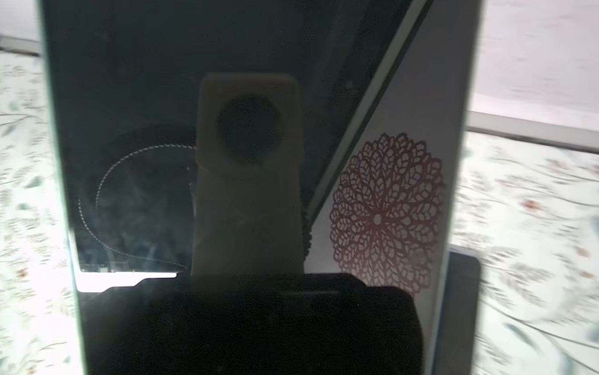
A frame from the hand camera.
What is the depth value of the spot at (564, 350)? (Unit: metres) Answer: about 0.351 metres
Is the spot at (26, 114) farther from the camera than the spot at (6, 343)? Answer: yep
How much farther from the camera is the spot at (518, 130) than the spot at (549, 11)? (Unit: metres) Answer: about 0.105 metres
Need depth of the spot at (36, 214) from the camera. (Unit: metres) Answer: about 0.410 metres
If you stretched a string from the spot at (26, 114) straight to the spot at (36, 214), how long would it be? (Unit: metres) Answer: about 0.177 metres
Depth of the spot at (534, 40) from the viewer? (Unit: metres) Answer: about 0.354 metres
